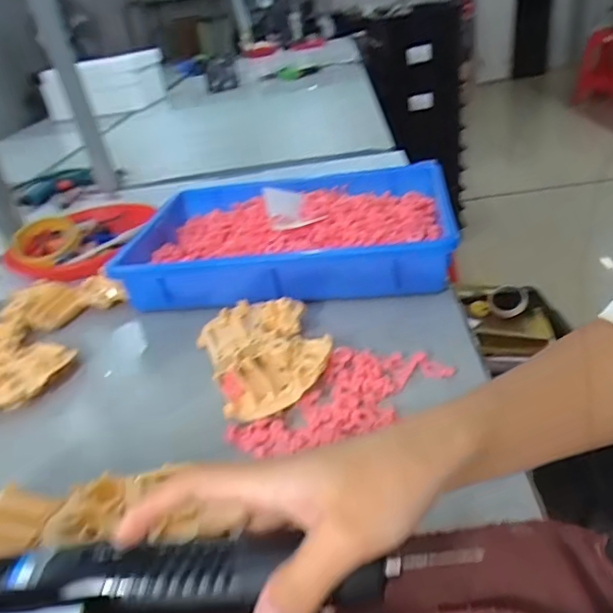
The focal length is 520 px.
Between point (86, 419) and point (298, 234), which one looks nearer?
point (86, 419)

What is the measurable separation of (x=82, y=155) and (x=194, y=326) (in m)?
0.869

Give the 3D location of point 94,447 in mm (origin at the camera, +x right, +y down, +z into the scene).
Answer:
(-177, 118, 436)

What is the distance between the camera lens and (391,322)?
1.696 ft

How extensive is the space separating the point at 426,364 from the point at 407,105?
6.490 ft

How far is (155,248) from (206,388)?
0.866ft

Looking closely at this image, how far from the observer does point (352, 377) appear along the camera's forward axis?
1.415 feet

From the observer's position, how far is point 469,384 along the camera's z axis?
0.413 m

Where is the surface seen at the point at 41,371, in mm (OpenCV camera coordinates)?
(-246, 60, 484)

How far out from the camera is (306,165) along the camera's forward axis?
1.026 m

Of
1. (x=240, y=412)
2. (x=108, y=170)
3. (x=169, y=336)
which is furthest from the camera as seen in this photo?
(x=108, y=170)

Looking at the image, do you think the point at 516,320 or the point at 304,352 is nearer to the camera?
the point at 304,352

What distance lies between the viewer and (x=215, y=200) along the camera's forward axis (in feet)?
2.441

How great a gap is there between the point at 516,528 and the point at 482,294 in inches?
44.82

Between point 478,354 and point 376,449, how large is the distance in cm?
24.5

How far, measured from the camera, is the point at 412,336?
486 mm

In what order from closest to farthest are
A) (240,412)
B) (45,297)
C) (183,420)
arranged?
(240,412) < (183,420) < (45,297)

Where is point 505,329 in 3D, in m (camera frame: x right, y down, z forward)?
(0.482, 0.056, 1.264)

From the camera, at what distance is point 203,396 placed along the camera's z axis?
1.518ft

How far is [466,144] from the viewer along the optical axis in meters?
2.528

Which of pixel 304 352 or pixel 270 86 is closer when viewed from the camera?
pixel 304 352

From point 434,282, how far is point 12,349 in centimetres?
43.3

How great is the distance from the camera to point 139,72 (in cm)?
237.0
